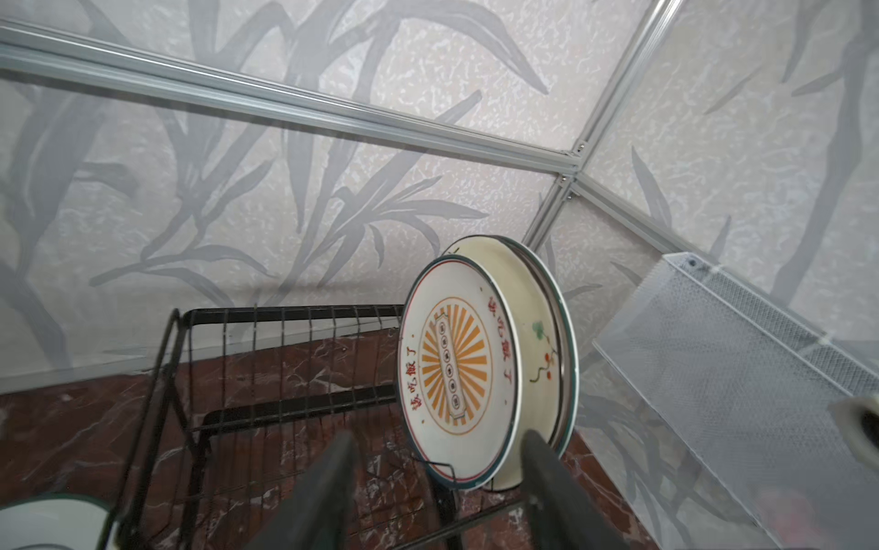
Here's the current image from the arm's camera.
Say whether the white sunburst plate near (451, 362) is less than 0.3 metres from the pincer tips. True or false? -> True.
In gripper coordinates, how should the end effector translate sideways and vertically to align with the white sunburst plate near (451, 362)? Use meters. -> Right: 0.013 metres and down: 0.109 metres.
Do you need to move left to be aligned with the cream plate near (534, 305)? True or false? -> False.
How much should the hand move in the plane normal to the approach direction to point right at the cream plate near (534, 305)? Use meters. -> Right: 0.069 metres and down: 0.030 metres.
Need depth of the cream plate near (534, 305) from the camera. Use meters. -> Around 0.220 metres.
